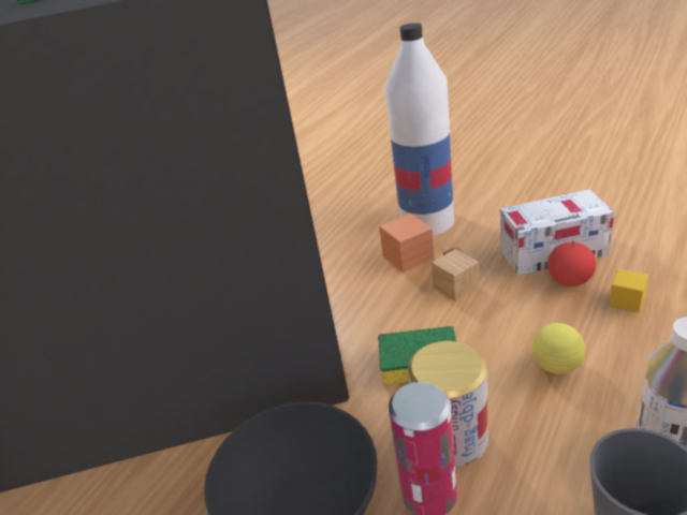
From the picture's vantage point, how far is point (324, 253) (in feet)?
3.175

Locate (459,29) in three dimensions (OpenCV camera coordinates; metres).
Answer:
(0.354, -0.694, 1.862)

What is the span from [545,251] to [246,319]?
0.439m

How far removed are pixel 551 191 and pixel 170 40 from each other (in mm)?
736

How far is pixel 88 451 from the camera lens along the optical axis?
0.668m

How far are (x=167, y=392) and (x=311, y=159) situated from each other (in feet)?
2.345

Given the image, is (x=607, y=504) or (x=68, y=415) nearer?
(x=607, y=504)

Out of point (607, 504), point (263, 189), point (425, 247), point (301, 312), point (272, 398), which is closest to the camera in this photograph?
point (607, 504)

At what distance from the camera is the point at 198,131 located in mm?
503

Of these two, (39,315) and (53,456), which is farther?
(53,456)

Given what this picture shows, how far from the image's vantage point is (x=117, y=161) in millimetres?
503

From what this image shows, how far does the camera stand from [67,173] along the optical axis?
50.0cm

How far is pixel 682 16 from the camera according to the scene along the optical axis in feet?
5.422

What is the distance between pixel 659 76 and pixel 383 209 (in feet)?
2.486

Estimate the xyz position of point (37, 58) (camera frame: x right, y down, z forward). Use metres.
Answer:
(-0.225, -0.146, 0.450)

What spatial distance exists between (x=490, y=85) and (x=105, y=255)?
1138 mm

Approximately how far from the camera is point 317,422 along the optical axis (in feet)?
2.096

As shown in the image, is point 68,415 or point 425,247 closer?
point 68,415

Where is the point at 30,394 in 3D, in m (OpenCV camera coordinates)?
(-0.313, 0.137, 0.612)

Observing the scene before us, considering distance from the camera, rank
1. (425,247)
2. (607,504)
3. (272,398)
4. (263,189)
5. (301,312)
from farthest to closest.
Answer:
(425,247), (272,398), (301,312), (263,189), (607,504)

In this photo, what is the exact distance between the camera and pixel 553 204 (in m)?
0.854

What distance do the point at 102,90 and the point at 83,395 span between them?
321 mm

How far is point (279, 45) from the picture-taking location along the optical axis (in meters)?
2.017
